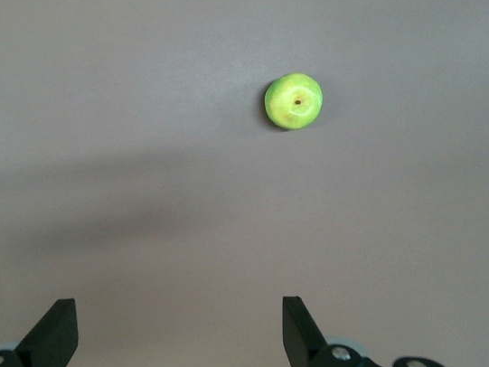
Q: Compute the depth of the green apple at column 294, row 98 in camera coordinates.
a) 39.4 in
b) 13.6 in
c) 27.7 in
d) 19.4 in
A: d
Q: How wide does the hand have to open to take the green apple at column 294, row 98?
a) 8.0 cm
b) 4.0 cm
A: a
